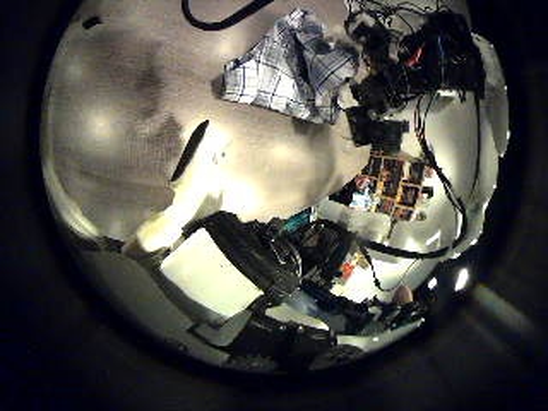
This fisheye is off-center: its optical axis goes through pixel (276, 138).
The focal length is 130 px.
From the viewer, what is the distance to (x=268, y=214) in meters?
0.23

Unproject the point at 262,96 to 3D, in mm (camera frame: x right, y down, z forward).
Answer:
(-20, -63, 189)

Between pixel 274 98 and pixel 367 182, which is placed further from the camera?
pixel 367 182

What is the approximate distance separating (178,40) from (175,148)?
5.40 inches

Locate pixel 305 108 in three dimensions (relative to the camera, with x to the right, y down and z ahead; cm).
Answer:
(5.9, -6.0, 25.2)

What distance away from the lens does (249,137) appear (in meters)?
0.20

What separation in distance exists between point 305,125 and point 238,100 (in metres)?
0.17

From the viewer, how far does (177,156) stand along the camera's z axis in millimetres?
131

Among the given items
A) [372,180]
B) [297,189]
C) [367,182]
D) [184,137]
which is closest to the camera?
[184,137]

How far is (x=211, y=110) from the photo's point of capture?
154 mm

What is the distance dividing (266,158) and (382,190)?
2584 millimetres

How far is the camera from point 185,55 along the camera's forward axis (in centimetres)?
12.2

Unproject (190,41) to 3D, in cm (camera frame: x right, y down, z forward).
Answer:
(-11.0, -12.5, 12.1)

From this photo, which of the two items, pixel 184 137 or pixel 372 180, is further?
pixel 372 180

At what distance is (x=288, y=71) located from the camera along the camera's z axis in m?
0.22

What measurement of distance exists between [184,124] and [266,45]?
0.17 m

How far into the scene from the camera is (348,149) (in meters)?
0.48

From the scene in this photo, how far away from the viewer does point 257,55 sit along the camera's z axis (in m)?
0.18

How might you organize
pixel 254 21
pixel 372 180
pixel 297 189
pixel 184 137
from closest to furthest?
pixel 184 137
pixel 254 21
pixel 297 189
pixel 372 180

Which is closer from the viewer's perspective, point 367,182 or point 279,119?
point 279,119

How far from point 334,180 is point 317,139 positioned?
209mm

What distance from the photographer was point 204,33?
0.13 m

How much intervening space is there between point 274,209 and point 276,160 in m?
0.11
